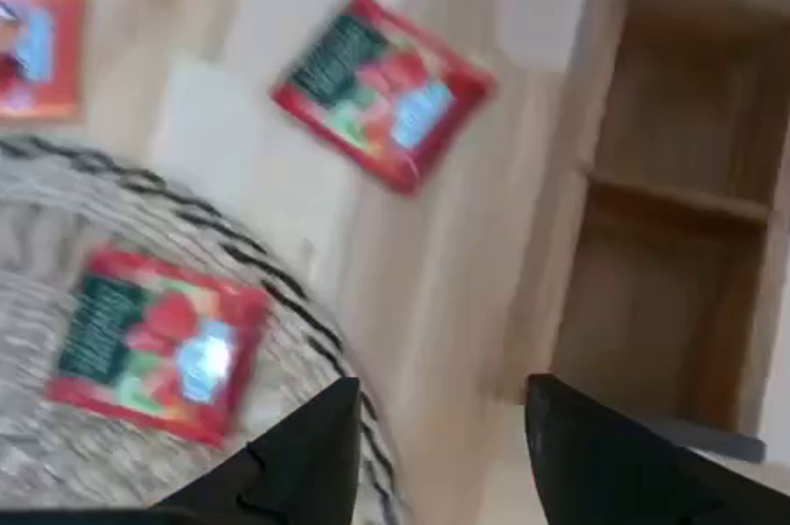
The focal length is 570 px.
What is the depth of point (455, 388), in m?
0.23
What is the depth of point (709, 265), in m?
0.22
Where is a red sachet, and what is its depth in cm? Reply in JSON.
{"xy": [381, 91], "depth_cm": 24.3}
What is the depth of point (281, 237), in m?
0.24
